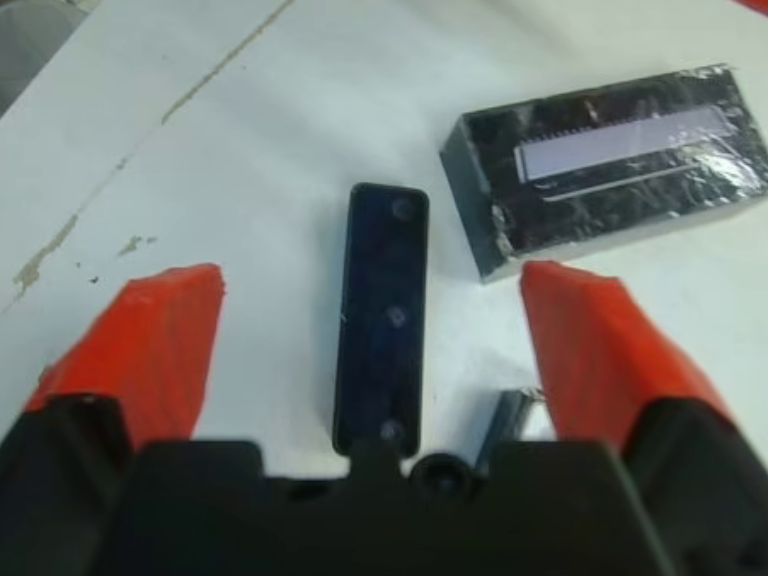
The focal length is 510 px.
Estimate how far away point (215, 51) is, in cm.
18.7
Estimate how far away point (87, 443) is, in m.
0.073
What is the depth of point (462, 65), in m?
0.200
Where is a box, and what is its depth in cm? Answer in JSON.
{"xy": [562, 178], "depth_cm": 16.9}
